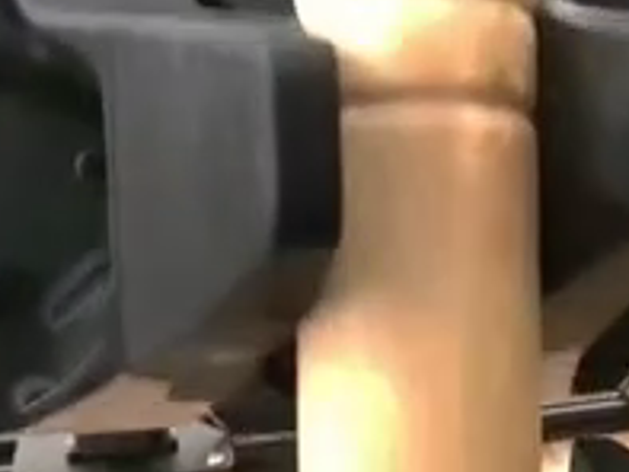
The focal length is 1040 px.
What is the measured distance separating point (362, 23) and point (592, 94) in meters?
0.018

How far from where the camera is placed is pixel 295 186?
0.233ft

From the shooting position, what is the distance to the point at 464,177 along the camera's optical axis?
0.075m

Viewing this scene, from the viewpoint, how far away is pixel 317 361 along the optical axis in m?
0.077

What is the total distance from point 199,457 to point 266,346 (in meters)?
0.558

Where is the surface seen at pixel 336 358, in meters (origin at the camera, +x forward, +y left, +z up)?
(0.076, -0.002, -0.009)

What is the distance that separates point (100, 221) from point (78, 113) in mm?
13

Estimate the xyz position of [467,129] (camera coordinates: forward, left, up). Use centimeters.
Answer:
(7.5, -1.1, 0.8)

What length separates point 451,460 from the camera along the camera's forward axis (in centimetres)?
7.4

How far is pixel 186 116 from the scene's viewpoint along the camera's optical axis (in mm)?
81

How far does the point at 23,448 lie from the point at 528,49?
611 mm

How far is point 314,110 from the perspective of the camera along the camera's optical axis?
0.072m

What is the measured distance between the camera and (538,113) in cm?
8.0

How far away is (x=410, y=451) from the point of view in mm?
74

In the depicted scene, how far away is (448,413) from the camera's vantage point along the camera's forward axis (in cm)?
7.4

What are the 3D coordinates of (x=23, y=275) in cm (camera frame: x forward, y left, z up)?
(12.2, 3.3, -0.5)

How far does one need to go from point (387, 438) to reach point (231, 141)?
0.079ft
